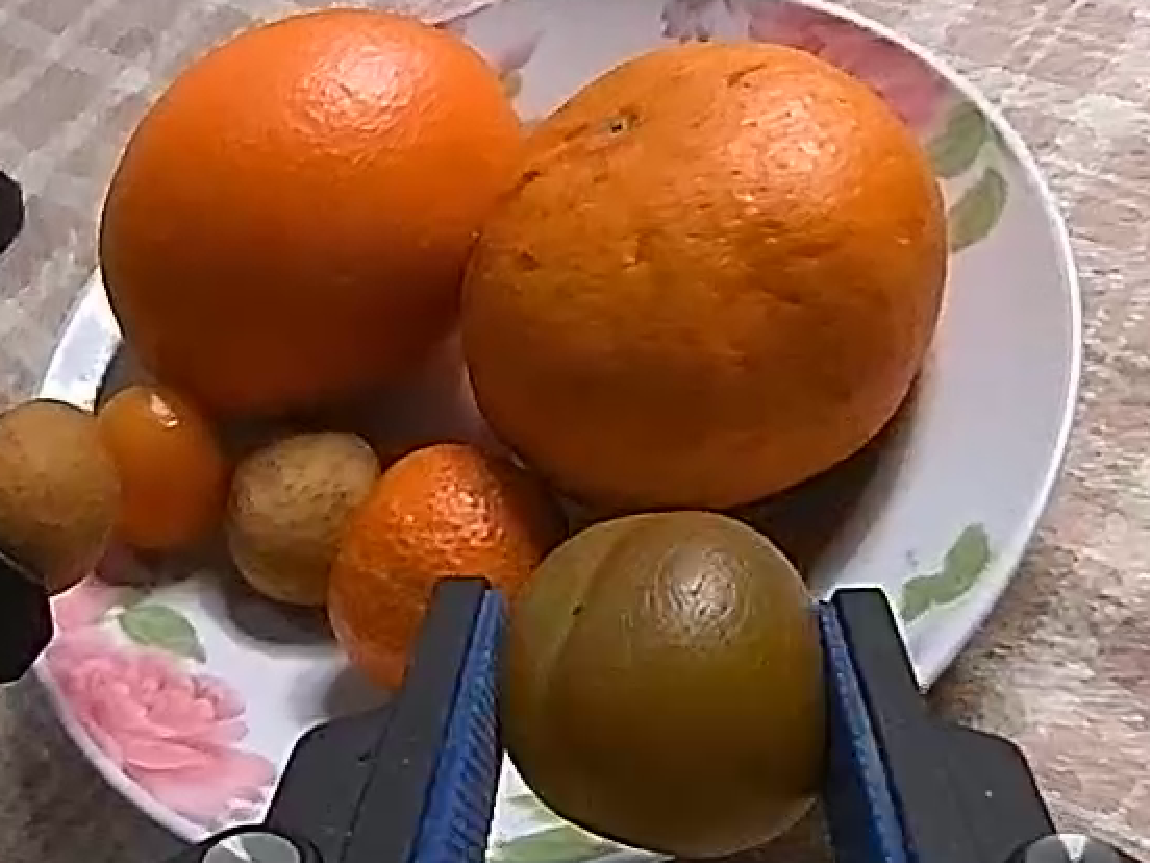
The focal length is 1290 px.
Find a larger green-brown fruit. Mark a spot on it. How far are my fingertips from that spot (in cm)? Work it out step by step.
Where the fingertips would meet: at (656, 651), depth ≈ 12.9 cm
Larger green-brown fruit: at (663, 651), depth ≈ 10.4 cm
Ahead = object depth - fingertip depth = 10.4 - 12.9 = -2.5 cm
Right of the fingertips ≈ 0.0 cm
Down from the fingertips ≈ -0.7 cm
Distance = sqrt(ahead^2 + right^2 + down^2) = sqrt((-2.5)^2 + 0.0^2 + (-0.7)^2) = 2.6 cm
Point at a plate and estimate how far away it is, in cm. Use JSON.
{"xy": [190, 688], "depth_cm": 18.0}
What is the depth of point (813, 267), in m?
0.160
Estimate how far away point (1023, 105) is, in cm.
25.2
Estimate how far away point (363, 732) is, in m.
0.100
